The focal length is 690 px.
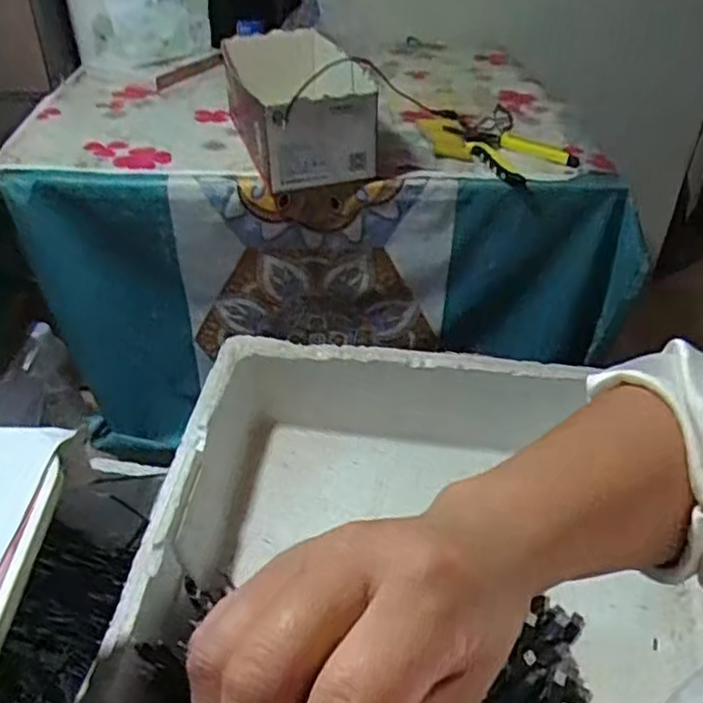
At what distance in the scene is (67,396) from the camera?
1.025m

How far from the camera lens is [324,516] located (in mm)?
827

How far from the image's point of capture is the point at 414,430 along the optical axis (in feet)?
2.805

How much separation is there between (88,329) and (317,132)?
14.96 inches

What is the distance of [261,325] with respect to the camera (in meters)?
0.866

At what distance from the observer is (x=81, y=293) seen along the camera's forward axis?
818 mm

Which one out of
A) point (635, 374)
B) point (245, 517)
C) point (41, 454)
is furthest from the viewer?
point (245, 517)

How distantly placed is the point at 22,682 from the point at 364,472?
1.488ft

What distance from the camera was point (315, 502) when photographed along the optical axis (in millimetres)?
831

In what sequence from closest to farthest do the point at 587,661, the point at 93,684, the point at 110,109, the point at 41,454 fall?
the point at 41,454
the point at 93,684
the point at 587,661
the point at 110,109

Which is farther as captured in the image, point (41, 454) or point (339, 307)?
point (339, 307)

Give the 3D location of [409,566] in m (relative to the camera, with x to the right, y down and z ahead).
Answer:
(0.015, 0.057, 0.185)

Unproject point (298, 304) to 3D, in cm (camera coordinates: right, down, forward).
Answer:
(-6.5, -5.7, 84.6)

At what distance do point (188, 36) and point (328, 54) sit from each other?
28.2 centimetres

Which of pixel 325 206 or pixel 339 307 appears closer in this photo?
pixel 325 206

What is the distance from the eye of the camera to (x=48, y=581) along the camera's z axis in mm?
838

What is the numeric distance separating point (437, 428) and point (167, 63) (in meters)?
0.619

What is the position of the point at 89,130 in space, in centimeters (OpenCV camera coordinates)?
(-31.1, -26.3, 82.6)

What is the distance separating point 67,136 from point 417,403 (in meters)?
0.516

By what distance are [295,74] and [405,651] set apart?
0.804 meters

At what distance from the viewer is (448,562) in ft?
0.616

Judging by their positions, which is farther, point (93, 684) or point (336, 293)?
point (336, 293)

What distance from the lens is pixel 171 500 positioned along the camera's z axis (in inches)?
26.33
